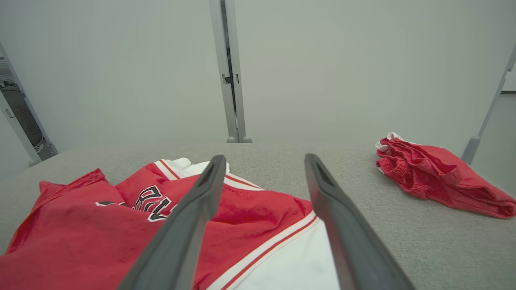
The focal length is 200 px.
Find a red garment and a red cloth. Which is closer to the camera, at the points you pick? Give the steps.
Red garment: at (83, 236), depth ≈ 23.6 cm
Red cloth: at (434, 176), depth ≈ 28.3 cm
Depths: 23.6 < 28.3
Answer: red garment
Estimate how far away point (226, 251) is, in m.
0.220
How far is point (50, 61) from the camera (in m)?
0.811
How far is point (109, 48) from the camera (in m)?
0.767
